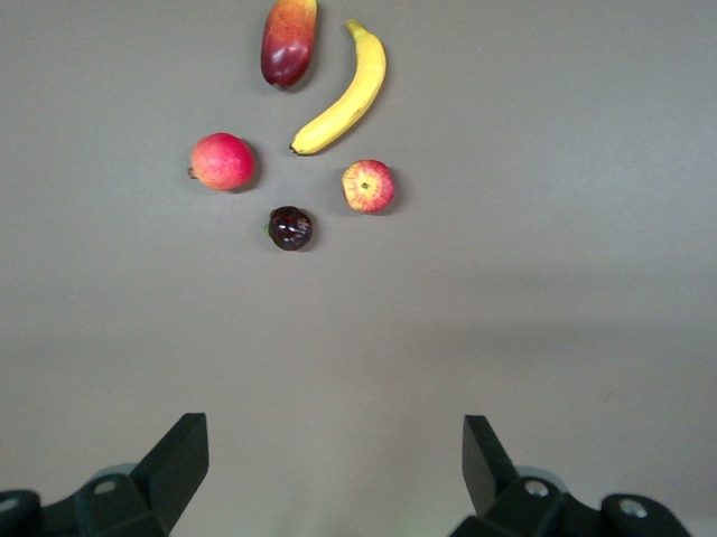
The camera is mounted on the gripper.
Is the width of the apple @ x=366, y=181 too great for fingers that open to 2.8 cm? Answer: yes
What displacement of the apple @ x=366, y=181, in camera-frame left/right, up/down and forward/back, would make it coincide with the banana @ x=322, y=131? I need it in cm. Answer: left by 5.9; up by 7.1; forward by 2.1
